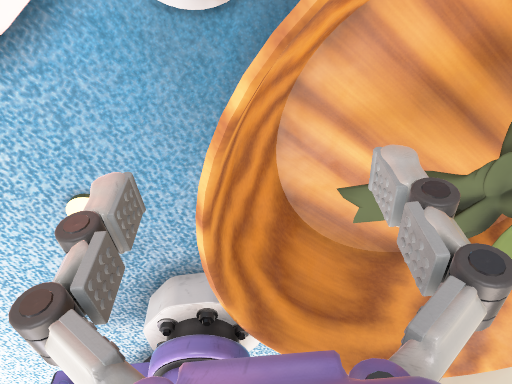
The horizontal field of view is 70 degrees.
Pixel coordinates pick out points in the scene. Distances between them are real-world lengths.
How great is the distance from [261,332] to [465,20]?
0.959ft

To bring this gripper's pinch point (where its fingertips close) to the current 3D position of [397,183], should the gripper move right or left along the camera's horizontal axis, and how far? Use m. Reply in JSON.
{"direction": "right", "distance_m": 0.042}

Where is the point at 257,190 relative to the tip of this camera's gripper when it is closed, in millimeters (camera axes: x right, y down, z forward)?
(2, 4, 190)

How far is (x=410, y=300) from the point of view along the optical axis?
41.2 centimetres

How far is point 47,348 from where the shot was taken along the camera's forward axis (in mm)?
84

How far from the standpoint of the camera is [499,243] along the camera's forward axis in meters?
0.27

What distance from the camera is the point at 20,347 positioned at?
54.8 centimetres

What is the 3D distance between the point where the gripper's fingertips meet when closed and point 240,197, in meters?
0.17

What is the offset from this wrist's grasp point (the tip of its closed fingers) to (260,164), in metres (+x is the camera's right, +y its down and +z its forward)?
(0.005, -0.018, 0.183)

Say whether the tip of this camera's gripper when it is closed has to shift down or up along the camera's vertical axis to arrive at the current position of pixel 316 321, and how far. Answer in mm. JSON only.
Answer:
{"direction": "down", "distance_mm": 136}

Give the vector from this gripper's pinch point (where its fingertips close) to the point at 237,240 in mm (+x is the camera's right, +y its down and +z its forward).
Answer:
(-14, 45, 170)

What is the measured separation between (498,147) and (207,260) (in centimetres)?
29.2

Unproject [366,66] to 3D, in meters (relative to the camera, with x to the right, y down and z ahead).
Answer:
(0.088, -0.100, 0.291)

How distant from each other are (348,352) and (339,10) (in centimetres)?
31.2

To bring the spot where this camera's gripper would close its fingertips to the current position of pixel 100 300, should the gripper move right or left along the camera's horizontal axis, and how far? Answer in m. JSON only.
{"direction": "left", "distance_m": 0.040}

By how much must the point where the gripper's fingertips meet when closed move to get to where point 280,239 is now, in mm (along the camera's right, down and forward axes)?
(25, 52, 232)

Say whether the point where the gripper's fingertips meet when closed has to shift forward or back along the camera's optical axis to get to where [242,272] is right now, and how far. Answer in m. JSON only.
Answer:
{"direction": "forward", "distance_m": 0.175}

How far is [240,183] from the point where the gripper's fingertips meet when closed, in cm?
15.8

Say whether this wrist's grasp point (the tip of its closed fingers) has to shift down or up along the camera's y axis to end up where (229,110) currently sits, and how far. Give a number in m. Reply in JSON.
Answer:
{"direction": "up", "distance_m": 0.035}

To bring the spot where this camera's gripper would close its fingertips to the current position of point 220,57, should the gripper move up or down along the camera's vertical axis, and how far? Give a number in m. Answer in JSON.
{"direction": "up", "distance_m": 0.103}
